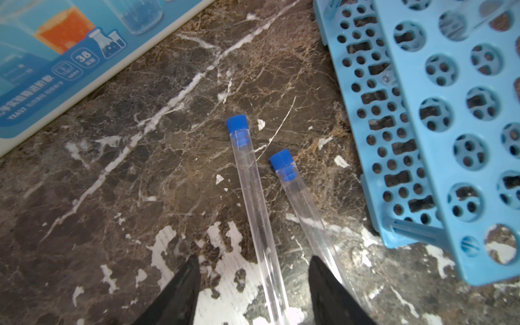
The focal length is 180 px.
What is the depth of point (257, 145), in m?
0.144
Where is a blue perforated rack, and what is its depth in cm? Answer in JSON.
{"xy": [394, 178], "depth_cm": 13.4}
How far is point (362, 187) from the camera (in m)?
0.139
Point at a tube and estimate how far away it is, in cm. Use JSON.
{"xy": [237, 123], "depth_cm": 13.2}
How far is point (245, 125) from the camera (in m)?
0.134
